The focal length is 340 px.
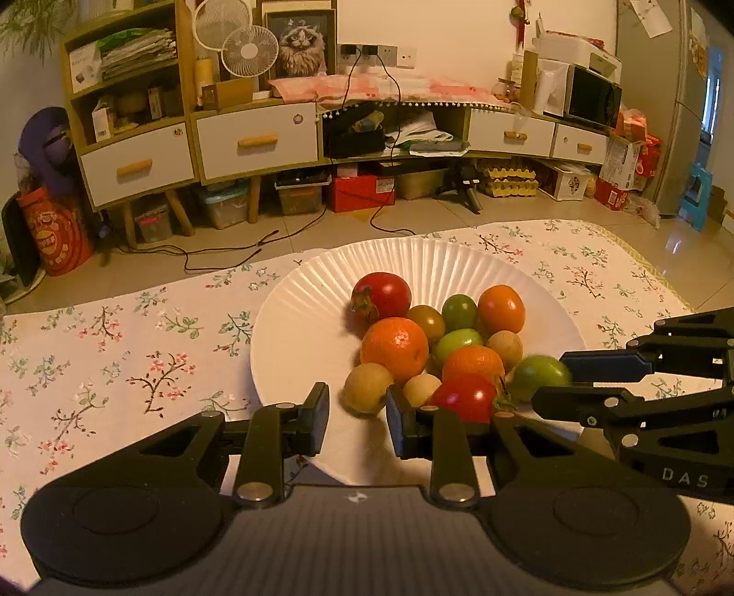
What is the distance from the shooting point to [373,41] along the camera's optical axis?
98.5 cm

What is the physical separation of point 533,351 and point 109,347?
1.074 ft

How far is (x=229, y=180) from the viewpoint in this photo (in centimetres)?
94.7

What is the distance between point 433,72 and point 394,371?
55.83 inches

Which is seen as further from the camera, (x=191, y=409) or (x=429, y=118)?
(x=429, y=118)

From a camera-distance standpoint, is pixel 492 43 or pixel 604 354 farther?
pixel 492 43

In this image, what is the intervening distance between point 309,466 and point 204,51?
1217 mm

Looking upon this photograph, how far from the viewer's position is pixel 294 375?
0.603ft

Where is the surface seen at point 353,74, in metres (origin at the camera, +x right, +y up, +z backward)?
(-0.013, 0.833, -0.978)

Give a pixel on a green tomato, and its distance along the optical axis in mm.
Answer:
[539, 374], 161 mm

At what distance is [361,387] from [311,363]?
39 mm

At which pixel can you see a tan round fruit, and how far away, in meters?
[368, 388], 0.173 meters

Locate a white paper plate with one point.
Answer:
(312, 321)

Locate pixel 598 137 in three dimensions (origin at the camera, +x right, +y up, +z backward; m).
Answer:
(1.189, 0.866, -1.196)

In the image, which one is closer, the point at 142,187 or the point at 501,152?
the point at 142,187

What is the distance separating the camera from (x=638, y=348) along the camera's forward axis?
131 millimetres

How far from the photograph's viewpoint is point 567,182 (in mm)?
1297

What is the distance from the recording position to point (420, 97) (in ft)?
3.11

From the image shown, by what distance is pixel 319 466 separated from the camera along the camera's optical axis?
13.4 cm

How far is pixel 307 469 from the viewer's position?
0.566 feet
